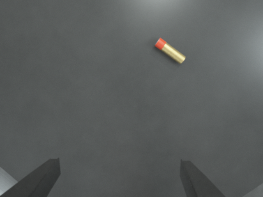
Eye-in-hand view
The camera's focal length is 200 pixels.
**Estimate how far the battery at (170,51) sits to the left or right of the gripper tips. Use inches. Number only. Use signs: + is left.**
-2.4

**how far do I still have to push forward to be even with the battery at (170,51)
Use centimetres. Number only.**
20.7

